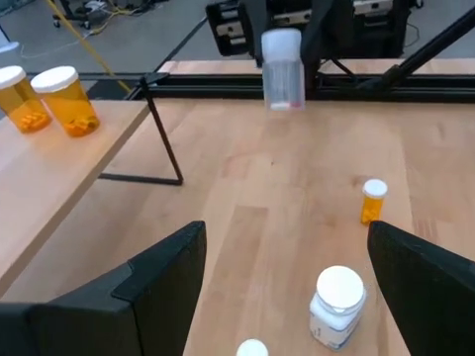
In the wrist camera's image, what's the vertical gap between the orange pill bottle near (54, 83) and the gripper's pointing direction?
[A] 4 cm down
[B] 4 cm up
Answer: B
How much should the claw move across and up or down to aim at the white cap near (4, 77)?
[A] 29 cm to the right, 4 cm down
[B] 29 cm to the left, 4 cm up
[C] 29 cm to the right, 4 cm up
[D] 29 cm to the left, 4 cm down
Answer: B
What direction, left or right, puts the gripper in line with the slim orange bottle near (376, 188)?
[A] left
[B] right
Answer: B
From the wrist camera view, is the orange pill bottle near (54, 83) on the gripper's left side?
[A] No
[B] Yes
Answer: B
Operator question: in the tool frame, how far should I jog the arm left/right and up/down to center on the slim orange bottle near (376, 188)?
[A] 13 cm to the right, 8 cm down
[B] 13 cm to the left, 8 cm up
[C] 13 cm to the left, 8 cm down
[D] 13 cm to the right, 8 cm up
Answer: A
